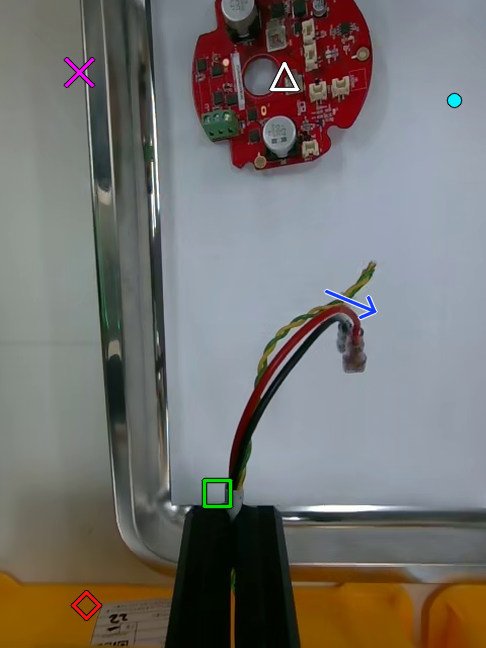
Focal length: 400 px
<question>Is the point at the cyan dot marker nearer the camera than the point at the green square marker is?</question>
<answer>Yes</answer>
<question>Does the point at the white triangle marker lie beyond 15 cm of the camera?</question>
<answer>Yes</answer>
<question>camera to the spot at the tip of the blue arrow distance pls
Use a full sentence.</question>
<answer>The z-distance from the camera to the spot at the tip of the blue arrow is 22.3 cm.</answer>
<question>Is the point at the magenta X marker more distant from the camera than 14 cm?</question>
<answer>Yes</answer>
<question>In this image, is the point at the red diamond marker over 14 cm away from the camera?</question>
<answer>Yes</answer>
